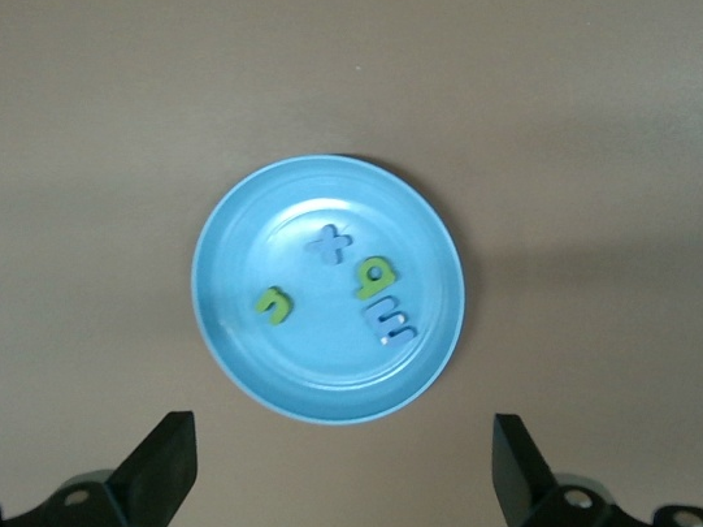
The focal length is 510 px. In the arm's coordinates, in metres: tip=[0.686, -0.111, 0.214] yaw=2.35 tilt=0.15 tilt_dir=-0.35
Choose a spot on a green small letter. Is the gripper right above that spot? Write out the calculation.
Green small letter: at (374, 276)
Going straight down, the gripper lands at: (401, 291)
Gap right in the picture ~ -0.019 m
Gap up in the picture ~ 0.012 m
Picture right, in the arm's axes = (cos(yaw), sin(yaw)) = (cos(2.35), sin(2.35)) = (-0.703, 0.711)
Picture up, in the arm's axes = (-sin(yaw), cos(yaw)) = (-0.711, -0.703)
Move = gap right * picture right + gap up * picture up = -0.019 * (-0.703, 0.711) + 0.012 * (-0.711, -0.703) = (0.005, -0.022) m
New position = tip + move = (0.686, -0.111) + (0.005, -0.022) = (0.691, -0.133) m
Distance to move = sqrt(0.005**2 + (-0.022)**2) = 0.023 m
Lined up (within 0.02 m)? 0.023 >= 0.02, so no
